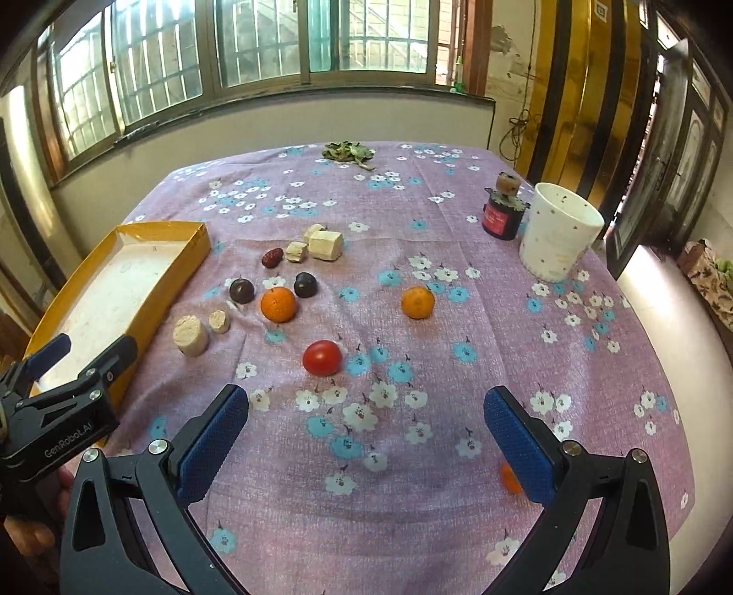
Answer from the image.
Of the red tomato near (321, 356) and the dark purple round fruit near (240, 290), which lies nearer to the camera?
the red tomato
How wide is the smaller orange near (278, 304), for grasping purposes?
3.5 cm
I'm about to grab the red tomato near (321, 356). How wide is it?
3.2 cm
